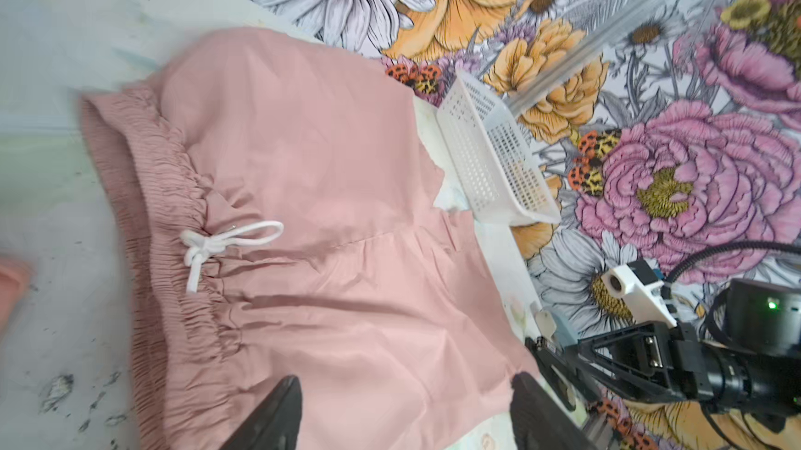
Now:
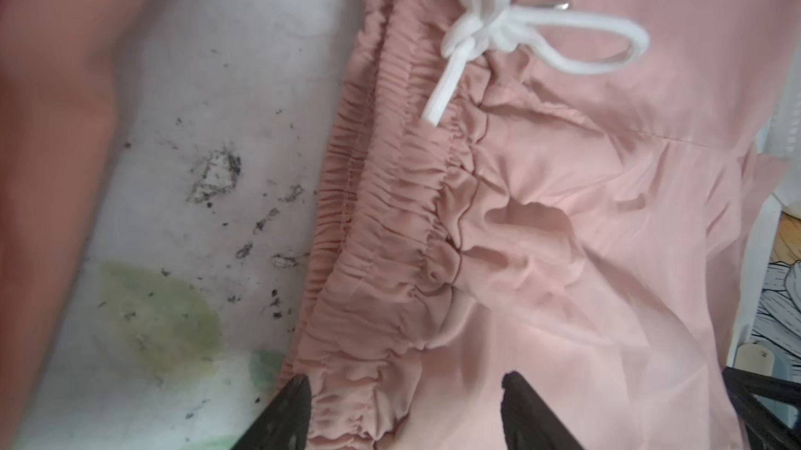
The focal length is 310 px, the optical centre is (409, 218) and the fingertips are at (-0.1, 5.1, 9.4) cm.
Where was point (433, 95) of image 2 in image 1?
[188, 283]
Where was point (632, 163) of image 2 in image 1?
[328, 267]
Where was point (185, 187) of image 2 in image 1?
[37, 406]
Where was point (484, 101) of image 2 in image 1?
[219, 273]
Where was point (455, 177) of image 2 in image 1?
[217, 306]
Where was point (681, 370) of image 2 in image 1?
[432, 342]
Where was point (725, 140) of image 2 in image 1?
[407, 222]
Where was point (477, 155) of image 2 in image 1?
[225, 295]
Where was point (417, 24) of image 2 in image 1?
[168, 259]
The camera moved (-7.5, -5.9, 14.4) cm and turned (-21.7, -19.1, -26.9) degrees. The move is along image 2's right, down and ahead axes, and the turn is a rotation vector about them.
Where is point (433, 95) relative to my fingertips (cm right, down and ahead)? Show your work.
Same point in image 1: (188, 283)
Lens distortion: small
Without the rotation = (188, 283) rotated by (21.7, 19.1, 26.9) degrees = (331, 93)
Disparity in x = 331 − 433 = -102 px
Pixels from centre = 331 − 409 = -78 px
Depth = (focal length × move right − pixels from centre × move ahead) / disparity = (310 × (-7.5) − (-78) × 14.4) / (-102) = (-2325 − (-1123.2)) / (-102) = -1201.8 / (-102) = 11.8 cm
Right of the camera ≈ 0.9 cm
Down from the camera ≈ -4.4 cm
Offset = (right, down, depth) − fingertips = (0.9, -4.4, 11.8) − (-0.1, 5.1, 9.4) = (1.0, -9.5, 2.4) cm
Between the fingers? no
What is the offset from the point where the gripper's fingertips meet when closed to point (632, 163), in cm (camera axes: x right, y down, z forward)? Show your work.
Same point in image 1: (328, 267)
Lens distortion: small
Without the rotation = (328, 267) rotated by (21.7, 19.1, 26.9) degrees = (444, 134)
Disparity in x = 444 − 632 = -188 px
Pixels from centre = 444 − 409 = 35 px
Depth = (focal length × move right − pixels from centre × move ahead) / disparity = (310 × (-7.5) − 35 × 14.4) / (-188) = (-2325 − 504) / (-188) = -2829 / (-188) = 15.0 cm
Right of the camera ≈ 10.9 cm
Down from the camera ≈ -2.5 cm
Offset = (right, down, depth) − fingertips = (10.9, -2.5, 15.0) − (-0.1, 5.1, 9.4) = (11.0, -7.6, 5.6) cm
Between the fingers? no
